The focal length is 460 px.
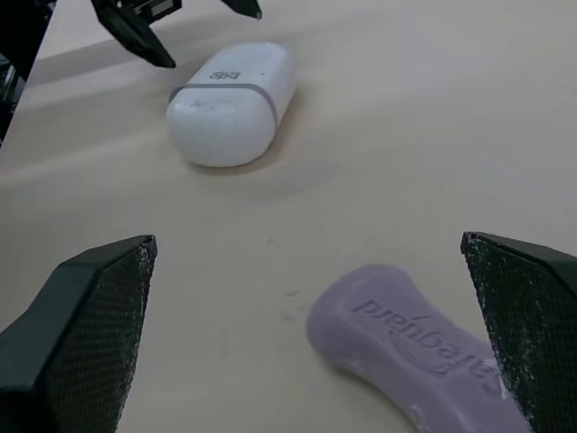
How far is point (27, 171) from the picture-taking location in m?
0.323

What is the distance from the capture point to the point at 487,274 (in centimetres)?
9.6

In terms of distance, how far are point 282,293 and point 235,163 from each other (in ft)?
0.331

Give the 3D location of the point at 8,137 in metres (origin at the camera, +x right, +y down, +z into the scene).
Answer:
(-0.233, -0.066, 0.365)

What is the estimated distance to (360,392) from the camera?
158 mm

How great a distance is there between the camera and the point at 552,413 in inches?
2.91

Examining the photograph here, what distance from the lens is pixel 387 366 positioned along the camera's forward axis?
15.1cm

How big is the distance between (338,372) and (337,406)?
0.046ft

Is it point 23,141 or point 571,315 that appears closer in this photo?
point 571,315

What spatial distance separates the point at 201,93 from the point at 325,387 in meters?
0.188

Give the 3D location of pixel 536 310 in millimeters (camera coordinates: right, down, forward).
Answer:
(42, 16, 78)

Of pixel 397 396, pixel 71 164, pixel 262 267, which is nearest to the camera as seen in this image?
pixel 397 396

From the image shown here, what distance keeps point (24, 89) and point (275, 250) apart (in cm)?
37.8

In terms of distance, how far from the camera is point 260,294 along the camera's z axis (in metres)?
0.205

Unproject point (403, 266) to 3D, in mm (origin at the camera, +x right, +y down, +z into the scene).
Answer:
(51, 22, 203)

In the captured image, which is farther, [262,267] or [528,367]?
[262,267]

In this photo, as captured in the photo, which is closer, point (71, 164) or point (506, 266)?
point (506, 266)

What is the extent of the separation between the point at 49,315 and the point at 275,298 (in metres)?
0.144

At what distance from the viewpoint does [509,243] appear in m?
0.092

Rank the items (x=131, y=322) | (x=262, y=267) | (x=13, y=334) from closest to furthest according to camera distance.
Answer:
1. (x=13, y=334)
2. (x=131, y=322)
3. (x=262, y=267)

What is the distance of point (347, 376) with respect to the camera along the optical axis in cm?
16.4

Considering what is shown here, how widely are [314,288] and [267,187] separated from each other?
0.083m

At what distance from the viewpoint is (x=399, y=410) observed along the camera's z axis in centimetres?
15.1
